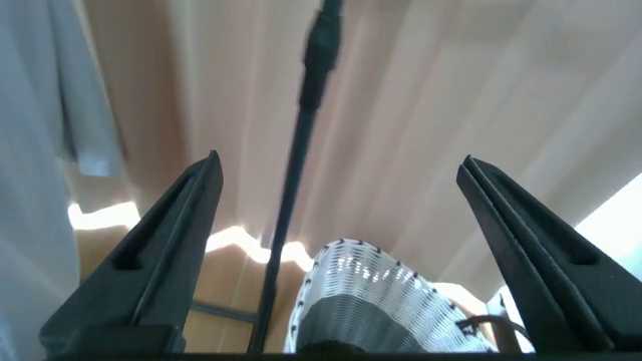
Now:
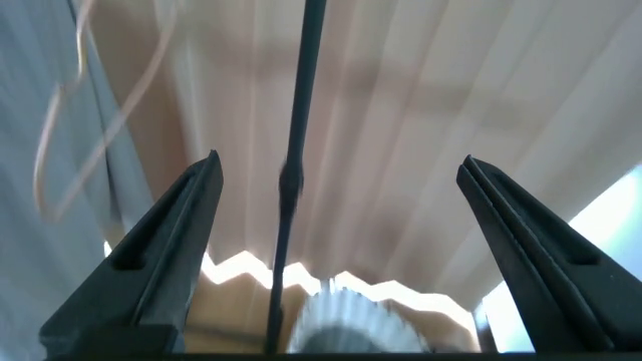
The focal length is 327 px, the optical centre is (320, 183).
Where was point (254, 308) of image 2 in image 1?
[243, 282]
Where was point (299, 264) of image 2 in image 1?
[297, 243]
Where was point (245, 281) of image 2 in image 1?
[232, 253]
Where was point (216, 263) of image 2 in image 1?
hidden
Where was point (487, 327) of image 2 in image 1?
[503, 317]
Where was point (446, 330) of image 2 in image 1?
hidden
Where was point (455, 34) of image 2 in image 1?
out of view
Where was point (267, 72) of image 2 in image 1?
out of view
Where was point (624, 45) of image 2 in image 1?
out of view
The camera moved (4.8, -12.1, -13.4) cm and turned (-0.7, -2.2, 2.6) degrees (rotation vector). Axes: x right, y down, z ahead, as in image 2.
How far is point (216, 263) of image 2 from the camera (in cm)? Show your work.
Same point in image 1: hidden, so can't triangulate
Depth by eye ≈ 112.2 cm
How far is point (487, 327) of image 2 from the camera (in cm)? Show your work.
Same point in image 1: (503, 317)
Lens distortion: small
Without the rotation = (503, 317) rotated by (0.7, 2.2, -2.6) degrees = (525, 307)
Shift in x = 525 − 487 = 38 px
Pixels from centre = 525 − 320 = 205 px
Depth = (focal length × move right − pixels from centre × move ahead) / shift = (327 × 4.8 − 205 × (-13.4)) / 38 = (1569.6 − (-2747)) / 38 = 4316.6 / 38 = 113.6 cm
